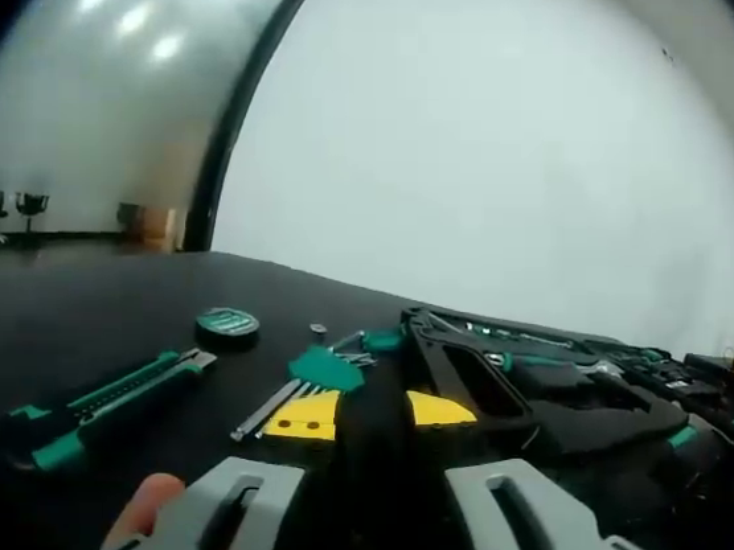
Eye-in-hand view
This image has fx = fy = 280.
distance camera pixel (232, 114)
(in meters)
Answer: About 0.588 metres.
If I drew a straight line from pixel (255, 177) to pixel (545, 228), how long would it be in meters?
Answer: Somewhere around 0.733 metres.
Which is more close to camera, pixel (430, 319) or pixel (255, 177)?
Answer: Going with pixel (430, 319).
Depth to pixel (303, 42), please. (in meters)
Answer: Close to 0.573 metres.
